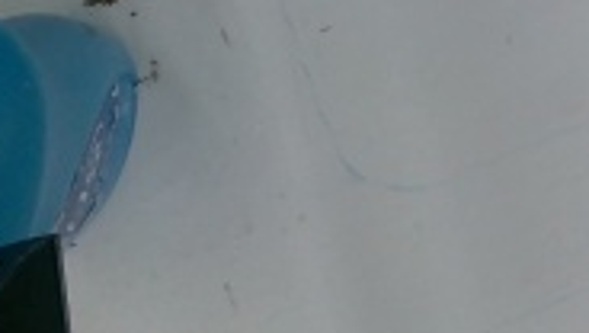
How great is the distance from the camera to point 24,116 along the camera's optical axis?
0.135 metres

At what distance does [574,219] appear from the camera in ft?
0.997

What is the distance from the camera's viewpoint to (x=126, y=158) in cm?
27.4

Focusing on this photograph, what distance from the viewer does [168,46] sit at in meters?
0.274

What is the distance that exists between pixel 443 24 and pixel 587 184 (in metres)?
0.094

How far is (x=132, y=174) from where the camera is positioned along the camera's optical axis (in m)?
0.280

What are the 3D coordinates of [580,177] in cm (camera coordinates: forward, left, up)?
(30.1, -12.2, -0.5)

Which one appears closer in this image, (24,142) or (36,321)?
(36,321)

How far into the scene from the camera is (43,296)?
93 millimetres

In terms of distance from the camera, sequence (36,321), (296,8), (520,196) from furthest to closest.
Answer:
(520,196)
(296,8)
(36,321)

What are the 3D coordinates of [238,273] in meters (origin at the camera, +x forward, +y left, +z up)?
(0.291, 0.024, -0.046)

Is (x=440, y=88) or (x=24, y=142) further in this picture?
(x=440, y=88)

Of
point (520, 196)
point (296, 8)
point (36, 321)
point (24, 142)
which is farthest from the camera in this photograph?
point (520, 196)

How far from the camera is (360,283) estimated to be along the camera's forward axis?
298mm

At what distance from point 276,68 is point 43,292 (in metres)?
0.197

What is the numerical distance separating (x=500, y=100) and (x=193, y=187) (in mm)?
131

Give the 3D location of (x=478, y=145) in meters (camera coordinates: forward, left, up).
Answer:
(0.294, -0.076, 0.008)

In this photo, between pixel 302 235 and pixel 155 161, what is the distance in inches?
2.67

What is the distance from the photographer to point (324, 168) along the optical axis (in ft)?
0.946

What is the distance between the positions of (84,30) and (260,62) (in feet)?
0.227

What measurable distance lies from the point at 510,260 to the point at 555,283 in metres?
0.024

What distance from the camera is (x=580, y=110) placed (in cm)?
29.6

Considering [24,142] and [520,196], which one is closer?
[24,142]
